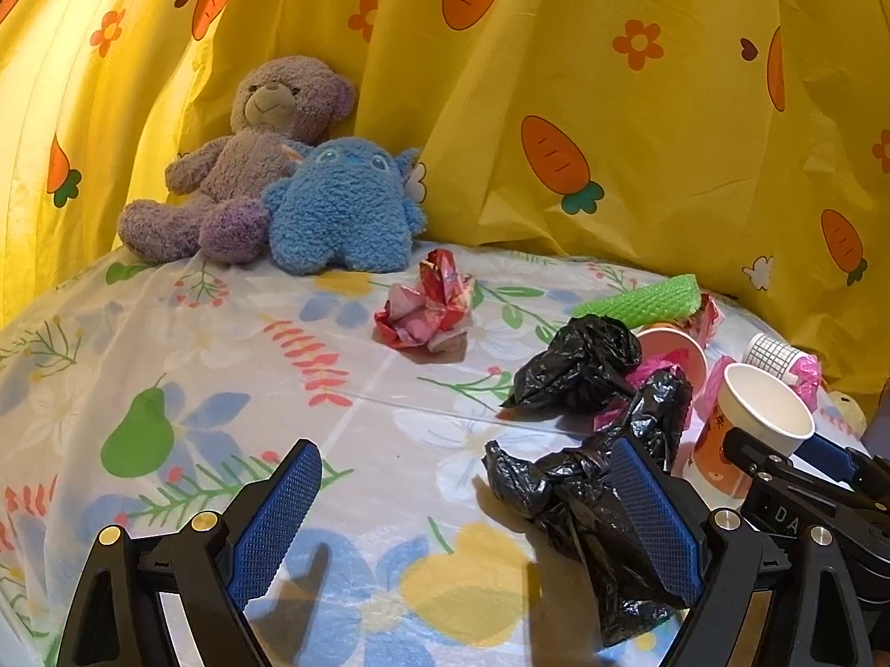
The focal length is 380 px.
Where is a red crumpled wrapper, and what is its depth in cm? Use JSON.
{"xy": [427, 310], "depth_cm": 28.3}
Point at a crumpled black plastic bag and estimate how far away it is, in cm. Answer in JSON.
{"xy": [572, 499], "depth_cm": 14.7}
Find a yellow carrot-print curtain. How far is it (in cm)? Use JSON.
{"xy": [660, 128], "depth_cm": 40.8}
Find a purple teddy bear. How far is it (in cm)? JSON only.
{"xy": [244, 159], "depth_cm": 43.0}
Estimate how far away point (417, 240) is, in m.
0.504
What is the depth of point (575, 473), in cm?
17.4
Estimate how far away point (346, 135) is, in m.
0.509
